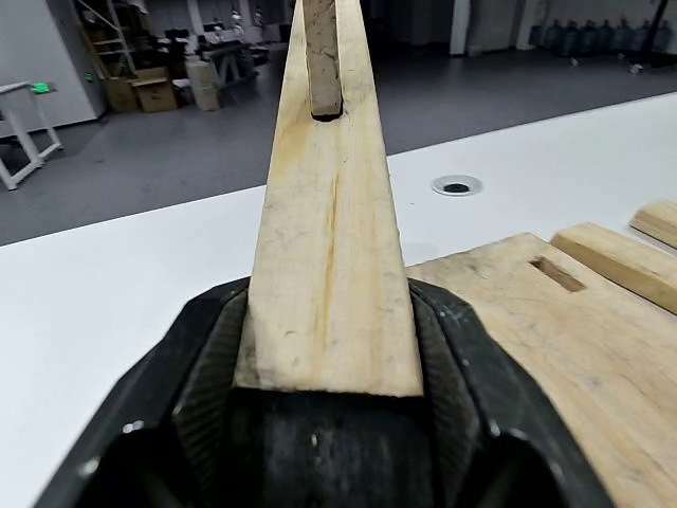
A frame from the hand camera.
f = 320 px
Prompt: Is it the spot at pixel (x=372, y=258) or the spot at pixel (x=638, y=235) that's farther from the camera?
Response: the spot at pixel (x=638, y=235)

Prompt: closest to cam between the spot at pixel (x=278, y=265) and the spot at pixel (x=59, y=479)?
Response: the spot at pixel (x=59, y=479)

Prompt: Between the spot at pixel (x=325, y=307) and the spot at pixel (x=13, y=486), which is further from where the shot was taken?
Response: the spot at pixel (x=13, y=486)

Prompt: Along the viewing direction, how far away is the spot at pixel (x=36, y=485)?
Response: approx. 7 in

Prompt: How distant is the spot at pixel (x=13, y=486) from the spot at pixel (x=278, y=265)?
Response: approx. 9 in

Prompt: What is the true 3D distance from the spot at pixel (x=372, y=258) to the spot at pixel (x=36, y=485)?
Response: approx. 9 in

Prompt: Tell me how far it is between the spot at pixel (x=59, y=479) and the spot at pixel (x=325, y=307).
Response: approx. 2 in

